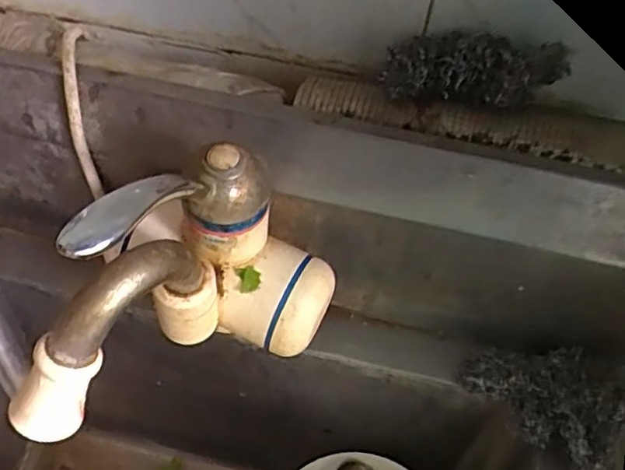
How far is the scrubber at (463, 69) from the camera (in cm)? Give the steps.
Edge pixels: (384, 62), (568, 75)
True span ≈ 12.2 cm
Apparent span = √((568 − 384)² + (75 − 62)²) = 184 px
Focal length ≈ 600 px
Distance from the camera = focal length × true span / apparent span = 600 × 12.2 / 184 = 39.8 cm
